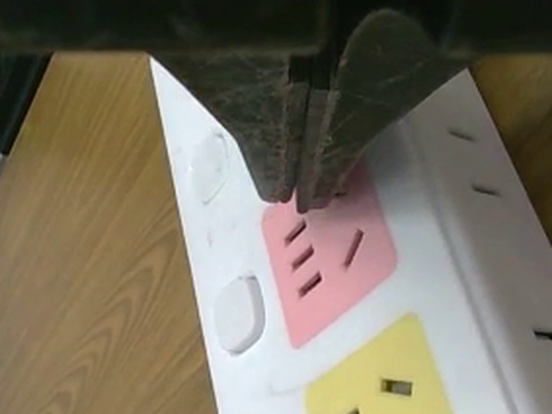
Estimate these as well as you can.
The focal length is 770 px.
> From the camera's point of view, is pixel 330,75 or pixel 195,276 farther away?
pixel 195,276
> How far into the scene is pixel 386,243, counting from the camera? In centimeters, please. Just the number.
13.7
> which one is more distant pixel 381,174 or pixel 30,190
pixel 30,190
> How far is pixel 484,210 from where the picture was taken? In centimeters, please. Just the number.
13.5
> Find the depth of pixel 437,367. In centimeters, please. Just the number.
12.3
